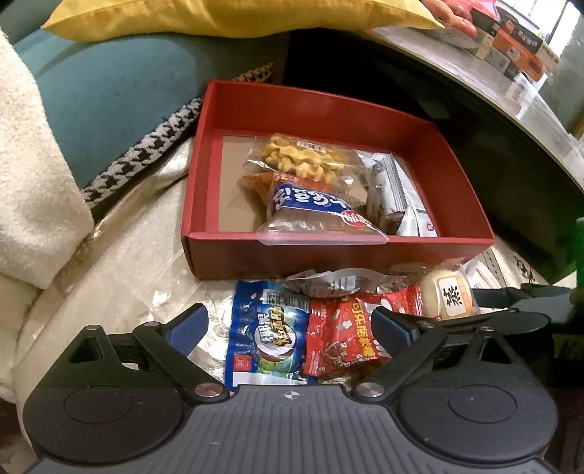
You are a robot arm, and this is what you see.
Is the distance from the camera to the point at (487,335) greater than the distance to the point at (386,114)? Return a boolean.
false
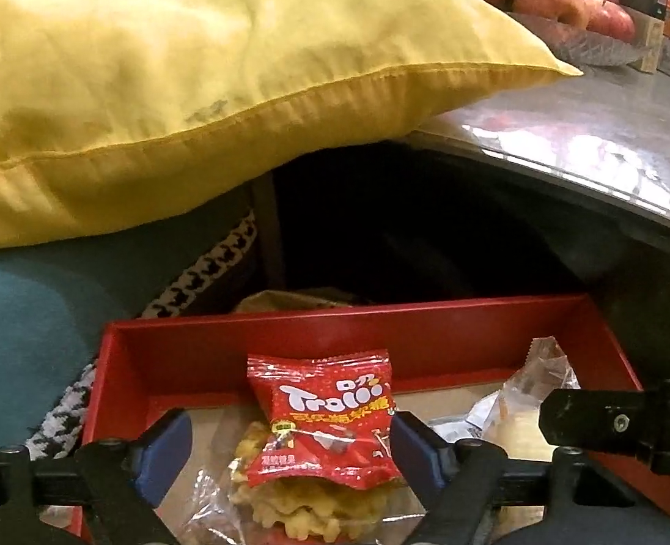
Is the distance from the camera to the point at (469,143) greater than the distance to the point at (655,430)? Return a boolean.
true
